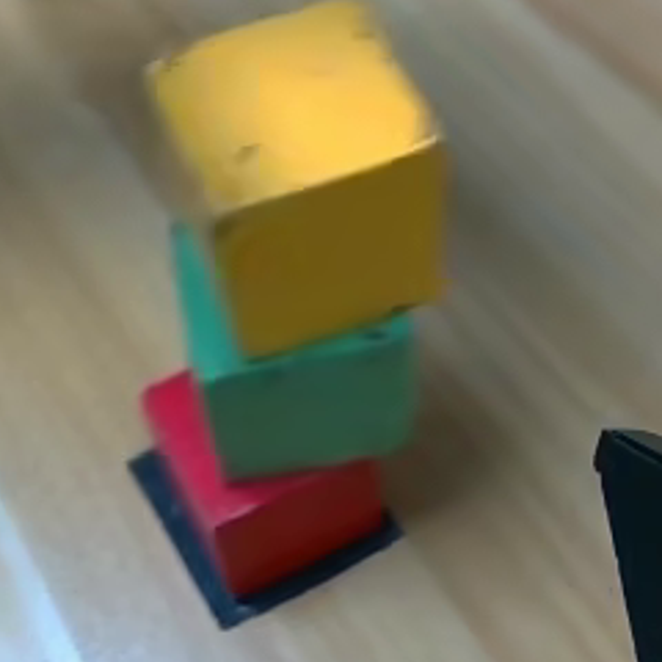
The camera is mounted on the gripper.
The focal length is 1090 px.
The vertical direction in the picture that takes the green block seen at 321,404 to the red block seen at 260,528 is down.
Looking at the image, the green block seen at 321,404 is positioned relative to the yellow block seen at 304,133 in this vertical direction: down.
